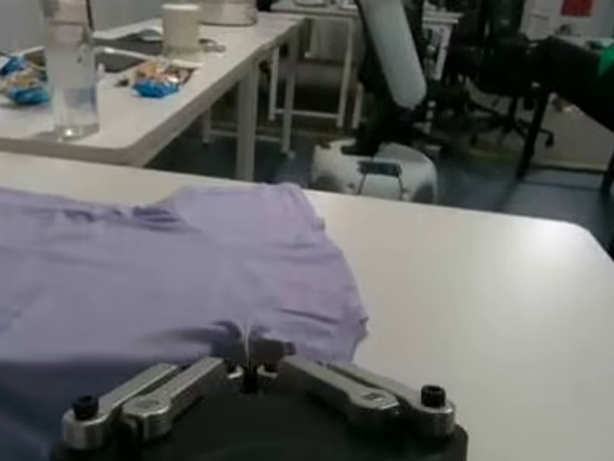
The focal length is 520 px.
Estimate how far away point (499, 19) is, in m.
3.453
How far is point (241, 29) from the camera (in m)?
1.980
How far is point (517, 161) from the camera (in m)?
3.455
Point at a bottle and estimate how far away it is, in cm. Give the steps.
Pixel: (66, 3)
Opposite edges: (46, 55), (92, 50)
Size in pixels = √((92 - 46)² + (55 - 50)²) = 46 px
Physical size ≈ 6.1 cm
Depth = focal length × physical size / size in pixels = 520 × 6.1 / 46 = 69.0 cm
